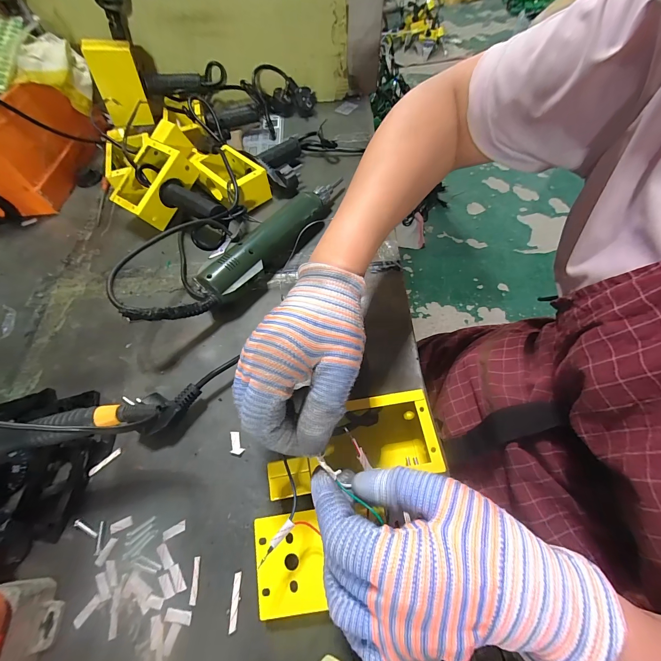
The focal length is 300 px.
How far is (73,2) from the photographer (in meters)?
0.452

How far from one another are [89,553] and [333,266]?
0.959 ft

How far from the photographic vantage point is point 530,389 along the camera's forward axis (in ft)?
1.021

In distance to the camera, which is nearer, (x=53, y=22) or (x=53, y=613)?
(x=53, y=613)

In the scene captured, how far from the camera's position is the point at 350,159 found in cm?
48.1

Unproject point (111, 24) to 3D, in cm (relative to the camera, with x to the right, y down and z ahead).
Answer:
(-33.1, -46.3, 46.0)

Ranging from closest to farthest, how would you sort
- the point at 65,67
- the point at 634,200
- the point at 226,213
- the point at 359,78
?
1. the point at 634,200
2. the point at 226,213
3. the point at 65,67
4. the point at 359,78

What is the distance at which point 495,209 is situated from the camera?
1457 millimetres

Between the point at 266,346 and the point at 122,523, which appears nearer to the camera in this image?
the point at 266,346

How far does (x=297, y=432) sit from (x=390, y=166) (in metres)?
0.208

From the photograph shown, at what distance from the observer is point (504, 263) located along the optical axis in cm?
134.6

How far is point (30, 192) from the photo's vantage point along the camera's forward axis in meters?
0.426

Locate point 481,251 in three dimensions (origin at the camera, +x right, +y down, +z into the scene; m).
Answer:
(0.689, -0.361, 1.386)

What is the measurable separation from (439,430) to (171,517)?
0.979 feet

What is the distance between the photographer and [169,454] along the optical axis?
275 millimetres

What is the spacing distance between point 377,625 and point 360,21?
739 mm

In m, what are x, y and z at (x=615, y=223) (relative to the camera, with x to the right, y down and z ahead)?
(0.195, -0.073, 0.208)

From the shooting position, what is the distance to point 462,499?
0.161 m

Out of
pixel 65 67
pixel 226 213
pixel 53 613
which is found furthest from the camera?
pixel 65 67

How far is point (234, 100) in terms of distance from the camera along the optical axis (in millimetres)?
571

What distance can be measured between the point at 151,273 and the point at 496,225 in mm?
1529

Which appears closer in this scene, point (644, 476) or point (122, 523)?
point (644, 476)

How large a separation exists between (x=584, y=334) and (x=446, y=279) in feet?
3.789
